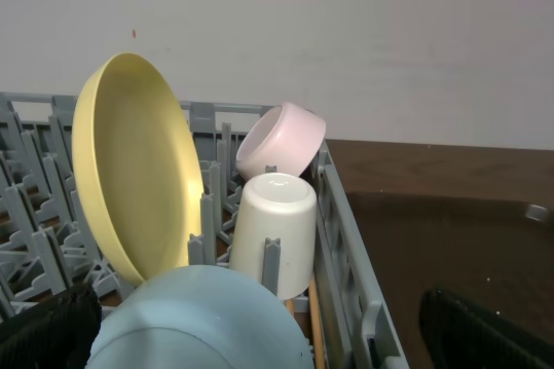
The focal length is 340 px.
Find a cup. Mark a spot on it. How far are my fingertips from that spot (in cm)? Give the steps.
Where the fingertips would meet: at (253, 304), depth ≈ 9.5 cm
Cup: at (274, 231), depth ≈ 25.1 cm
Forward = object depth − fingertip depth = 25.1 − 9.5 = 15.6 cm
Right of the fingertips ≈ 1.5 cm
Down from the fingertips ≈ 0.1 cm
Total distance = √(forward² + right² + down²) = √(15.6² + 1.5² + 0.1²) = 15.7 cm
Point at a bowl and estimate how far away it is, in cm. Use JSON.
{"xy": [202, 319], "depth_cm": 14.0}
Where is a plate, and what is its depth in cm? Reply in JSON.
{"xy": [136, 169], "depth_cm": 28.0}
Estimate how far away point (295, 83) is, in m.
0.575
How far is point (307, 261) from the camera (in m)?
0.276
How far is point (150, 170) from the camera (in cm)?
30.3
